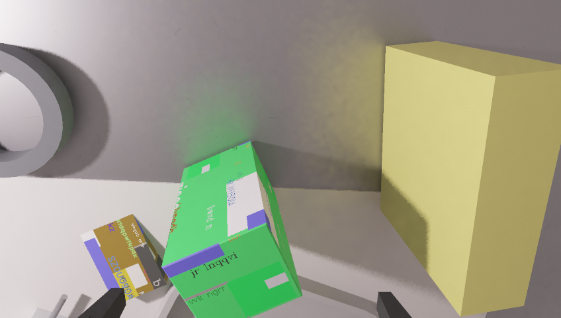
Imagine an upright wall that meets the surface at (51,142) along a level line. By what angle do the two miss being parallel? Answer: 90°.
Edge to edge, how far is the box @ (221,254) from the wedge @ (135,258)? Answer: 6.4 cm.
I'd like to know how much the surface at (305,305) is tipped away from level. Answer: 0°.
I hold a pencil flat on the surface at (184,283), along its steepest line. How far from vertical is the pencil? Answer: 90°.
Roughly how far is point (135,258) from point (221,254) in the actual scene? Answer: 18.3 cm.
